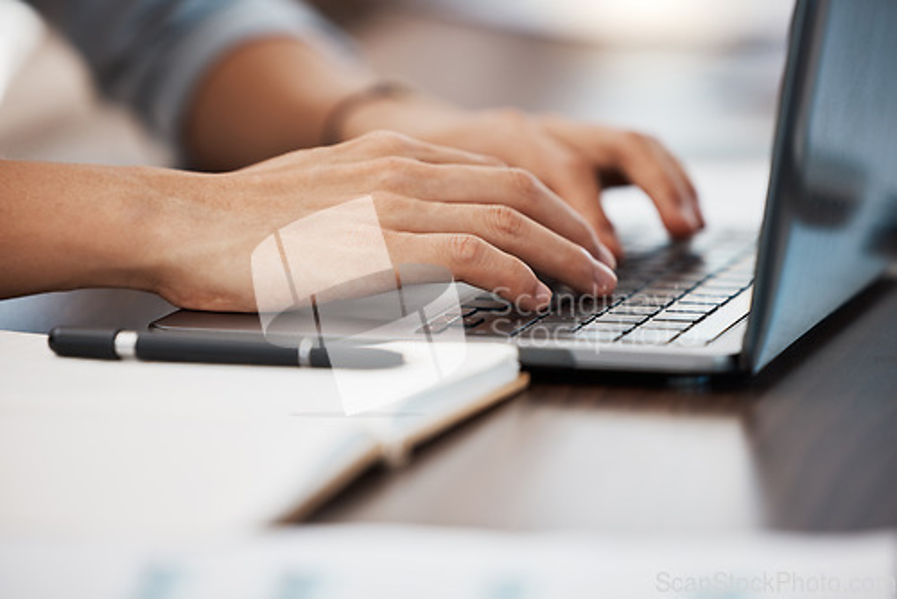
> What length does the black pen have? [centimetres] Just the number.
13.7
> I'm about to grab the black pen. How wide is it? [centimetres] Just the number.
1.1
